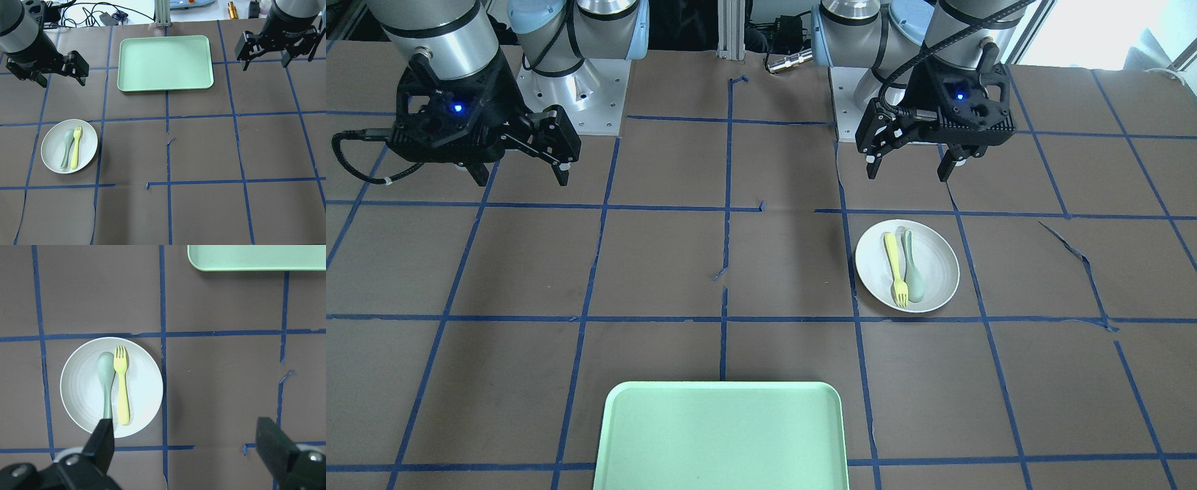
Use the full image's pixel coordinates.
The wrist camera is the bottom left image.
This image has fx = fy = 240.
Is the plate near column 81, row 393 positioned to the left or right of the gripper in this frame? Reply in plain English. -> Left, no doubt.
What advance is still needed to bring the fingertips level with the plate near column 81, row 393? Reply in plain English. -> Something like 306 mm.
